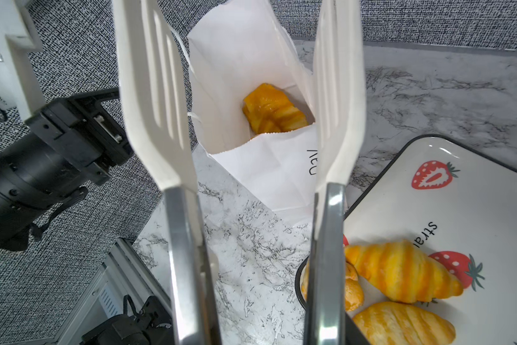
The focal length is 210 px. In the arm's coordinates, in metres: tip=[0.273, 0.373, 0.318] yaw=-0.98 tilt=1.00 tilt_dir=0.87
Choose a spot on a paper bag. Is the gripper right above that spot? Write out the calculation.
Paper bag: pixel (244, 54)
Where the gripper would land: (342, 304)
Gap right in the picture ≈ -0.073 m
Gap up in the picture ≈ 0.303 m
Picture right, in the arm's axes = (cos(yaw), sin(yaw)) = (cos(-0.98), sin(-0.98)) = (0.557, -0.830)
Picture up, in the arm's axes = (-sin(yaw), cos(yaw)) = (0.830, 0.557)
Move = gap right × picture right + gap up × picture up = -0.073 × (0.557, -0.830) + 0.303 × (0.830, 0.557) = (0.211, 0.229) m
New position = tip + move = (0.273, 0.373) + (0.211, 0.229) = (0.484, 0.602) m
Distance to move = √(0.211² + 0.229²) = 0.311 m
Lined up (within 0.02 m)? 0.311 ≥ 0.02, so no
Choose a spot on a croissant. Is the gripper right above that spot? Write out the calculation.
Croissant: pixel (404, 273)
Where the gripper would land: (342, 304)
Gap right in the picture ≈ 0.089 m
Gap up in the picture ≈ 0.036 m
Picture right, in the arm's axes = (cos(yaw), sin(yaw)) = (cos(-0.98), sin(-0.98)) = (0.557, -0.830)
Picture up, in the arm's axes = (-sin(yaw), cos(yaw)) = (0.830, 0.557)
Move = gap right × picture right + gap up × picture up = 0.089 × (0.557, -0.830) + 0.036 × (0.830, 0.557) = (0.079, -0.054) m
New position = tip + move = (0.273, 0.373) + (0.079, -0.054) = (0.352, 0.319) m
Distance to move = √(0.079² + (-0.054)²) = 0.096 m
Lined up (within 0.02 m)? 0.096 ≥ 0.02, so no
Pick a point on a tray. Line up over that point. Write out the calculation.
Tray: pixel (471, 216)
Where the gripper would land: (342, 304)
Gap right in the picture ≈ 0.201 m
Gap up in the picture ≈ 0.111 m
Picture right, in the arm's axes = (cos(yaw), sin(yaw)) = (cos(-0.98), sin(-0.98)) = (0.557, -0.830)
Picture up, in the arm's axes = (-sin(yaw), cos(yaw)) = (0.830, 0.557)
Move = gap right × picture right + gap up × picture up = 0.201 × (0.557, -0.830) + 0.111 × (0.830, 0.557) = (0.204, -0.105) m
New position = tip + move = (0.273, 0.373) + (0.204, -0.105) = (0.477, 0.268) m
Distance to move = √(0.204² + (-0.105)²) = 0.229 m
Lined up already (within 0.02 m)? 0.229 ≥ 0.02, so no
